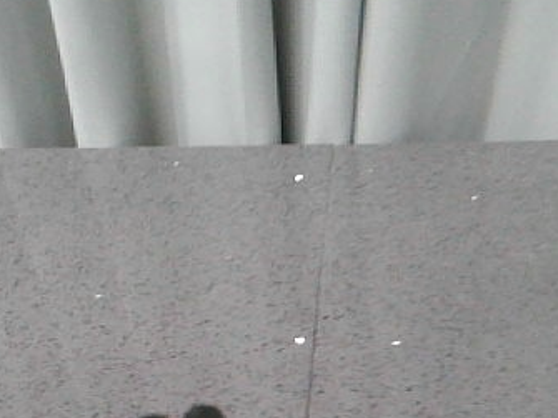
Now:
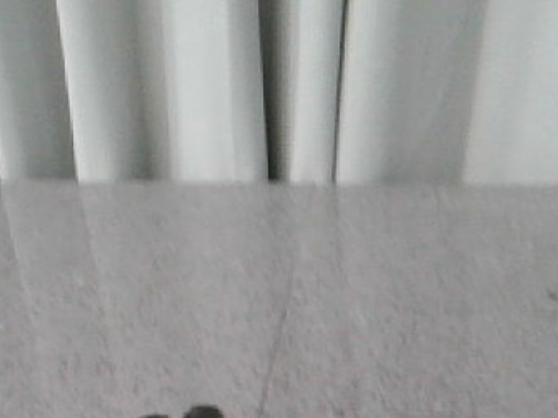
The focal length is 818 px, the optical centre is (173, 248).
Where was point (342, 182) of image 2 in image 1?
[362, 140]
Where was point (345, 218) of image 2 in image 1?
[369, 199]
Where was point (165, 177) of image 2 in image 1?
[171, 140]
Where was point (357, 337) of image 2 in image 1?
[394, 369]
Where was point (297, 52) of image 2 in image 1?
[311, 11]
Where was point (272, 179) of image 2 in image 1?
[286, 138]
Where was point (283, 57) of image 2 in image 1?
[296, 15]
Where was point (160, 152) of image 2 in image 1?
[164, 113]
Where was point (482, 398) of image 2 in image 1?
out of view
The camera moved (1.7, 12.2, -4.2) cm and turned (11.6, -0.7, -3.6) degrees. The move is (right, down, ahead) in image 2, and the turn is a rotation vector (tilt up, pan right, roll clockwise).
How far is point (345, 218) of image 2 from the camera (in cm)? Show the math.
Match in image 1: (369, 199)
Lens distortion: small
Corrected for the turn = (369, 199) rotated by (-11.6, 0.7, 3.6) degrees = (379, 378)
Parallax in y = 378 - 218 = 160 px
Pixels from centre = 378 - 248 = 130 px
Depth = (focal length * move down - pixels from centre * move ahead) / parallax = (818 * 12.2 - 130 * (-4.2)) / 160 = (9979.6 - (-546)) / 160 = 10525.6 / 160 = 65.8 cm
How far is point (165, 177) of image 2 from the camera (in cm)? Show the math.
Match in image 1: (171, 140)
Lens distortion: small
Corrected for the turn = (171, 140) rotated by (-11.6, 0.7, 3.6) degrees = (183, 307)
Parallax in y = 307 - 177 = 130 px
Pixels from centre = 307 - 248 = 59 px
Depth = (focal length * move down - pixels from centre * move ahead) / parallax = (818 * 12.2 - 59 * (-4.2)) / 130 = (9979.6 - (-247.8)) / 130 = 10227.4 / 130 = 78.7 cm
